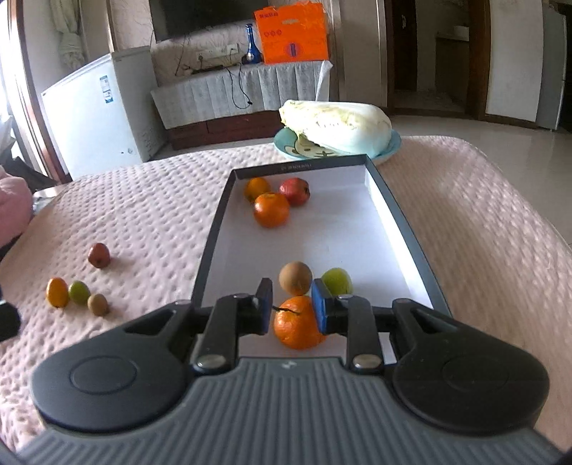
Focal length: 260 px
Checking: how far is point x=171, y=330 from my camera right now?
6.6 centimetres.
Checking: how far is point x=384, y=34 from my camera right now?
155.9 centimetres.
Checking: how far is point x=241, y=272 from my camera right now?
24.8 centimetres.
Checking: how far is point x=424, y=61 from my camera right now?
258.7 centimetres.
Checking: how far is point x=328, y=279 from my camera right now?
18.7 centimetres.
